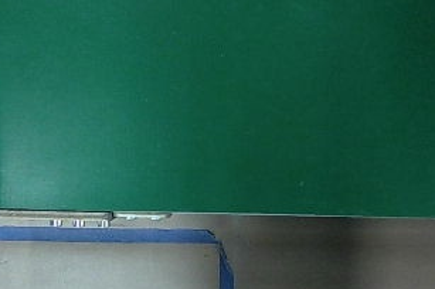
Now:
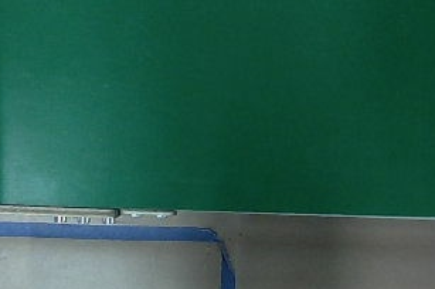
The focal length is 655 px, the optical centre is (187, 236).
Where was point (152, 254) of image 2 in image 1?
[151, 256]
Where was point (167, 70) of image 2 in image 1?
[159, 74]
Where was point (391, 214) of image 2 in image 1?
[386, 214]
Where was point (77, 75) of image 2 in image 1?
[70, 81]
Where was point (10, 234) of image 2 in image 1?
[10, 238]
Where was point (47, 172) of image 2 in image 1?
[42, 177]
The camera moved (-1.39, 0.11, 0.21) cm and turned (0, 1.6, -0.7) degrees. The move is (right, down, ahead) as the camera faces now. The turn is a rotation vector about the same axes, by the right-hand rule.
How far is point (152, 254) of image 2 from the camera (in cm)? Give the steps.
Match in image 1: (151, 256)
Lens distortion: small
With the camera's turn undone = (151, 256) rotated by (0, -1.6, 0.7) degrees = (132, 255)
Shift in x = 132 − 152 = -20 px
Pixels from centre = 132 − 187 = -55 px
Depth = (focal length × move right − pixels from centre × move ahead) ÷ shift = (655 × (-1.39) − (-55) × 0.21) ÷ (-20) = (-910.45 − (-11.55)) ÷ (-20) = -898.9 ÷ (-20) = 44.9 cm
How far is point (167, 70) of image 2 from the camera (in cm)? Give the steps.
Match in image 1: (159, 74)
Lens distortion: small
With the camera's turn undone = (159, 74) rotated by (0, -1.6, 0.7) degrees = (143, 73)
Shift in x = 143 − 167 = -24 px
Pixels from centre = 143 − 187 = -44 px
Depth = (focal length × move right − pixels from centre × move ahead) ÷ shift = (655 × (-1.39) − (-44) × 0.21) ÷ (-24) = (-910.45 − (-9.24)) ÷ (-24) = -901.21 ÷ (-24) = 37.6 cm
